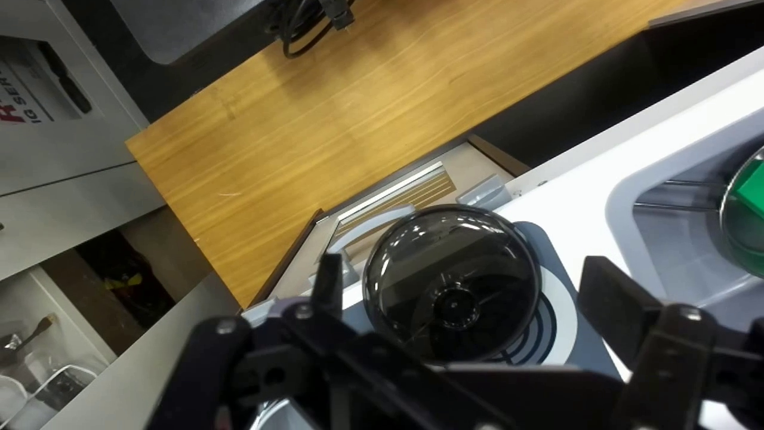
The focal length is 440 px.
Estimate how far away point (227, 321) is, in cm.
10.8
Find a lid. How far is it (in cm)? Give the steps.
Pixel: (453, 268)
Endpoints: (382, 236), (524, 327)
Size in pixels = √((524 − 382)² + (327 − 236)²) = 169 px
True size ≈ 12.1 cm
Distance from the camera = focal length × true size / size in pixels = 440 × 12.1 / 169 = 31.5 cm
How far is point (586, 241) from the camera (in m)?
0.296
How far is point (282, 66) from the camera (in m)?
0.769
